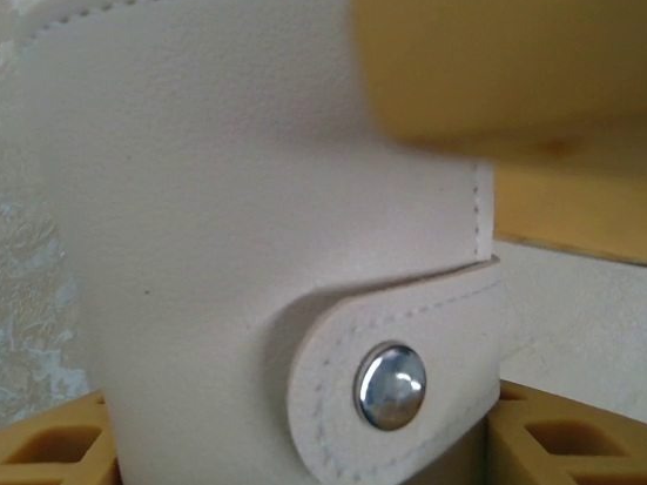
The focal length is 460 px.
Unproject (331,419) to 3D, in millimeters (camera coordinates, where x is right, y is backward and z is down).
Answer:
(1, -50, 19)

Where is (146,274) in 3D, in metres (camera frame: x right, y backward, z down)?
(-0.019, -0.049, 0.003)

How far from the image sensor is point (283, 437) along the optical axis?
52 mm

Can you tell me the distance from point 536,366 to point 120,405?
21.0 centimetres

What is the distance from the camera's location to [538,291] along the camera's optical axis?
23.2 centimetres

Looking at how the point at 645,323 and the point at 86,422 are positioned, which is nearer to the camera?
the point at 86,422

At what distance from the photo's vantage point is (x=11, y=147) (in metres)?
0.200

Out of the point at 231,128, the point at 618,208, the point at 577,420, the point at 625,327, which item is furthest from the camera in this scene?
the point at 625,327

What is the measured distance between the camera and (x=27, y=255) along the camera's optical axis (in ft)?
0.618

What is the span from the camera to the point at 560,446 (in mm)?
71

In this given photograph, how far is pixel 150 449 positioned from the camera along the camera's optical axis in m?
0.054

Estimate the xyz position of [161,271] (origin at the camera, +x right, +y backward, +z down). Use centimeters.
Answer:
(-1.7, -4.9, 0.3)

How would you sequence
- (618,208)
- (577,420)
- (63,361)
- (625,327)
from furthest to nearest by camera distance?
(625,327) > (63,361) > (618,208) > (577,420)

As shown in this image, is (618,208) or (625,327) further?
(625,327)

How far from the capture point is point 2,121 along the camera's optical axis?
0.665 feet

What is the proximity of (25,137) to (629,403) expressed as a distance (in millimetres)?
311

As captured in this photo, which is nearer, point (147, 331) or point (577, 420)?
point (147, 331)

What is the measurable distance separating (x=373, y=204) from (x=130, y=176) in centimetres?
2.7

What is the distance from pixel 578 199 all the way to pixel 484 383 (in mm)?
61

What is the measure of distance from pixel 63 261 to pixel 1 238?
28 millimetres

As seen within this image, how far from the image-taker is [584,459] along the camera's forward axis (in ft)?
0.200

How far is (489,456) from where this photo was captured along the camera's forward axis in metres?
0.067

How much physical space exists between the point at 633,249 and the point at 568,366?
140 millimetres
